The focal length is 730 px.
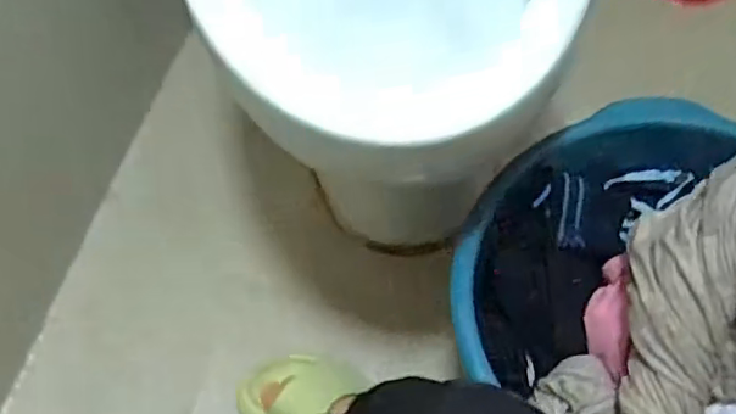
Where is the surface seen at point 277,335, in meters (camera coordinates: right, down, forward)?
(-0.103, 0.148, 0.825)

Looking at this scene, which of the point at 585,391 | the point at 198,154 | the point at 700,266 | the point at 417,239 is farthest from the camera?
the point at 198,154

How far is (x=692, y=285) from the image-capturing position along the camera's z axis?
0.50 meters

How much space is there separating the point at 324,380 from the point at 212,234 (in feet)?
0.94

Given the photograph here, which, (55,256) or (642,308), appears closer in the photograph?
(642,308)

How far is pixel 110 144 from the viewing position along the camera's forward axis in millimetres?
1061

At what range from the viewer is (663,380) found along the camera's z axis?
520 millimetres

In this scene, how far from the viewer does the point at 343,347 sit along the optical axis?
78.8cm

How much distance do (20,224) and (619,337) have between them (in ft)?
2.53

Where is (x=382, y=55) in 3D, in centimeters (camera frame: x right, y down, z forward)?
(1.6, -16.0, 80.5)

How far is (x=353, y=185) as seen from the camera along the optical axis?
0.83 m

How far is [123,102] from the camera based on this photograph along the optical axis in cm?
106.8

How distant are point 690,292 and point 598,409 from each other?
0.12m

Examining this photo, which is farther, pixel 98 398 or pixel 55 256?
pixel 55 256

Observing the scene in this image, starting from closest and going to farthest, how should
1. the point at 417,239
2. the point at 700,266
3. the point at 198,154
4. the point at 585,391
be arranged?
1. the point at 700,266
2. the point at 585,391
3. the point at 417,239
4. the point at 198,154

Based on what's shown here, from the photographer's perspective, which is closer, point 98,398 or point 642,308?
point 642,308

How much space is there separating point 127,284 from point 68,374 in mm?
156

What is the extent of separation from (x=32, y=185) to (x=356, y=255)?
1.511 ft

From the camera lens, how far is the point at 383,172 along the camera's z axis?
801 millimetres

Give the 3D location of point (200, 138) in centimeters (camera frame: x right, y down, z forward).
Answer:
(-20.7, -8.2, 93.4)

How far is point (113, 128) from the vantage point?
41.86 inches

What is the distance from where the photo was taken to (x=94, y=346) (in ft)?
2.79

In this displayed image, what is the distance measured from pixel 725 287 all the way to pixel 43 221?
84.8 centimetres
